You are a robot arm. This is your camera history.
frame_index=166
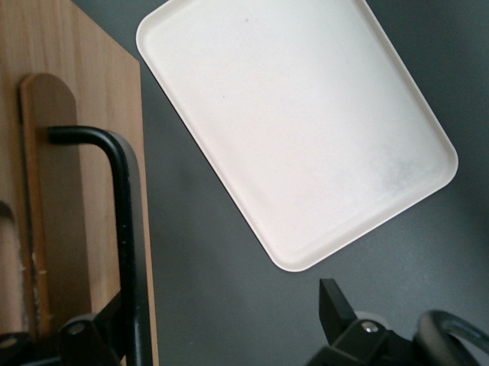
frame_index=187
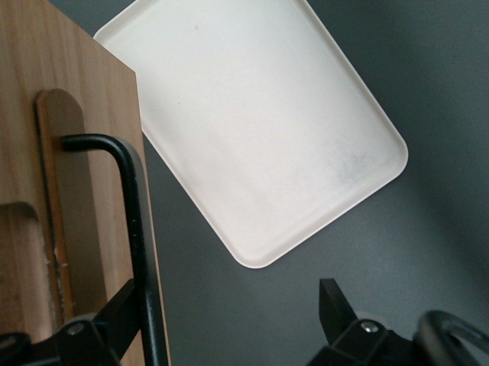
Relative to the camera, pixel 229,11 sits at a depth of 37.9 centimetres.
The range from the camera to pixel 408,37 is 37.1 centimetres.
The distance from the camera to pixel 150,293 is 12.8 centimetres.
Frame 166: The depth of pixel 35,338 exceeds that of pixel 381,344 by 2.5 centimetres.
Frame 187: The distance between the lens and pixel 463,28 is 36.7 centimetres.
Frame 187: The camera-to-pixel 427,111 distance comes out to 37.7 centimetres.
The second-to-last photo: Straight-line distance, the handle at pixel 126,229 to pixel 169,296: 32.1 centimetres.
